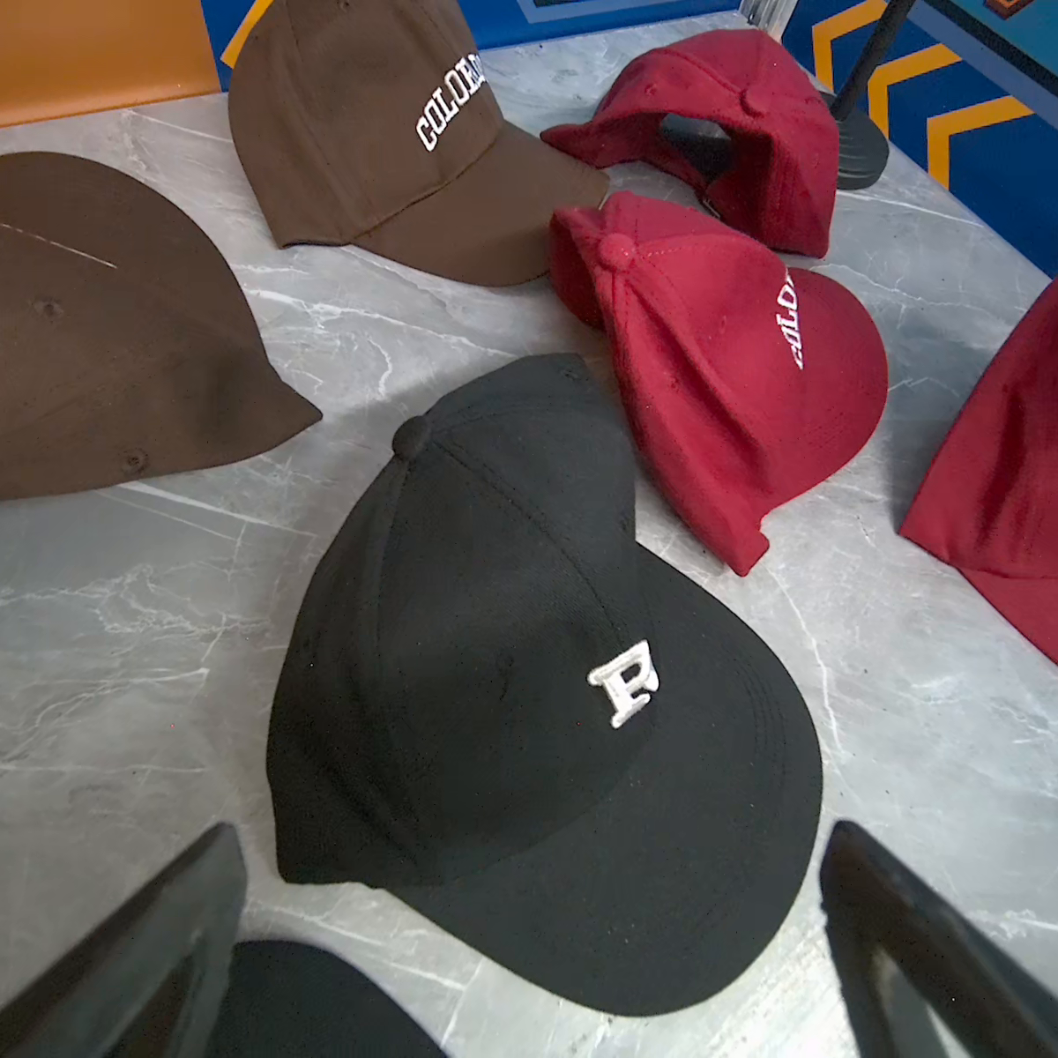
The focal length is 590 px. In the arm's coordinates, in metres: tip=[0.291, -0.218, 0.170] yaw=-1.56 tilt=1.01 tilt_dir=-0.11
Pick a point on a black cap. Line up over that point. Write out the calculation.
Black cap: at (548, 758)
Spot straight below the gripper: (468, 873)
Error right in the image ≈ 0.022 m
Error up in the image ≈ 0.032 m
Image right, in the arm's axes = (cos(yaw), sin(yaw)) = (cos(-1.56), sin(-1.56)) = (0.011, -1.000)
Image up, in the arm's axes = (-sin(yaw), cos(yaw)) = (1.000, 0.011)
Move = error right × image right + error up × image up = 0.022 × (0.011, -1.000) + 0.032 × (1.000, 0.011) = (0.032, -0.022) m
Target = tip + move = (0.291, -0.218) + (0.032, -0.022) = (0.323, -0.240) m
Length of the move = √(0.032² + (-0.022)²) = 0.039 m
Lined up before moving (within 0.02 m)? 0.039 ≥ 0.02, so no
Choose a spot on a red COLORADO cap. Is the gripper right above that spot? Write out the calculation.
Red COLORADO cap: at (1054, 504)
Spot straight below the gripper: (468, 873)
Error right in the image ≈ 0.290 m
Error up in the image ≈ 0.156 m
Image right, in the arm's axes = (cos(yaw), sin(yaw)) = (cos(-1.56), sin(-1.56)) = (0.011, -1.000)
Image up, in the arm's axes = (-sin(yaw), cos(yaw)) = (1.000, 0.011)
Move = error right × image right + error up × image up = 0.290 × (0.011, -1.000) + 0.156 × (1.000, 0.011) = (0.159, -0.288) m
Target = tip + move = (0.291, -0.218) + (0.159, -0.288) = (0.450, -0.506) m
Length of the move = √(0.159² + (-0.288)²) = 0.329 m
Lined up (within 0.02 m)? 0.329 ≥ 0.02, so no
